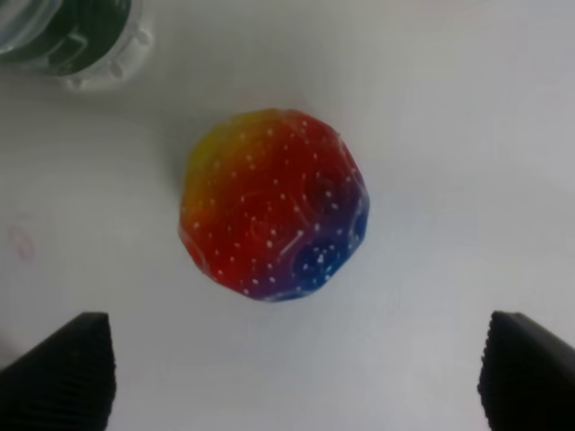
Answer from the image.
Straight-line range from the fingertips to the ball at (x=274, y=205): 2.1 in.
